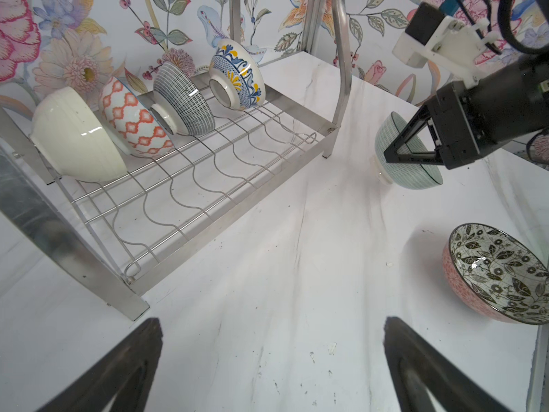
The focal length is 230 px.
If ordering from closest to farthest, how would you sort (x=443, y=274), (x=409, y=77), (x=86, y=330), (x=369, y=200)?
(x=86, y=330)
(x=443, y=274)
(x=369, y=200)
(x=409, y=77)

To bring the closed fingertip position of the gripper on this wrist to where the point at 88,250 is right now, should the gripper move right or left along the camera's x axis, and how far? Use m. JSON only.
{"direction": "left", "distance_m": 0.136}

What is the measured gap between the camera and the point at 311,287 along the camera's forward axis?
303 mm

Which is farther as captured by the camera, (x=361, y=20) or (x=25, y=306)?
(x=361, y=20)

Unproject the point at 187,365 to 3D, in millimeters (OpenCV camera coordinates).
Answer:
(-90, 154, 244)

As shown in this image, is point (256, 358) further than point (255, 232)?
No

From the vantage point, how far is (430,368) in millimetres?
71

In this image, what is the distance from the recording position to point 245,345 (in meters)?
0.26

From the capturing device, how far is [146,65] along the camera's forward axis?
48.9 centimetres

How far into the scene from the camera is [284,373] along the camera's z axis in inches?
9.75

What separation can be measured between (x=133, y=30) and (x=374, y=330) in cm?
62.5

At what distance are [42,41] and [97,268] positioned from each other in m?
0.41

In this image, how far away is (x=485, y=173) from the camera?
0.47 meters

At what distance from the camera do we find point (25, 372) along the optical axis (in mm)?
227

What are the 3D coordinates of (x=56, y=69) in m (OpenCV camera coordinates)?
(-0.377, -0.220, 0.391)

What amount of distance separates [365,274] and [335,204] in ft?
0.38

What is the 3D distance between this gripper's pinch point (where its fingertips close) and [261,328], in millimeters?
193

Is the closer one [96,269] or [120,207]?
[96,269]

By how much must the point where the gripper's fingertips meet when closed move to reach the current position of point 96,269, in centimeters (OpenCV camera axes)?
(-13.8, -0.2, 8.6)

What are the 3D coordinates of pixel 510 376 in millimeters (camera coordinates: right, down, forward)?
(265, 179, 265)

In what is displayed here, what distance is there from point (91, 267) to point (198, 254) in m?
0.14

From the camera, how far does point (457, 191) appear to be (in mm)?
431

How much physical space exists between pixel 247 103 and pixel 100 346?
38.1 centimetres

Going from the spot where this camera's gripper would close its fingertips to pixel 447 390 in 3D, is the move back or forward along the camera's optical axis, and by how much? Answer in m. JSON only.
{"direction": "back", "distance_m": 0.031}

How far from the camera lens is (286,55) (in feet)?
2.52

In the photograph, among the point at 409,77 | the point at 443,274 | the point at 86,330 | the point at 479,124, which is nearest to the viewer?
the point at 479,124

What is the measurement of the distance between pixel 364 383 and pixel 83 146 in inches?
15.41
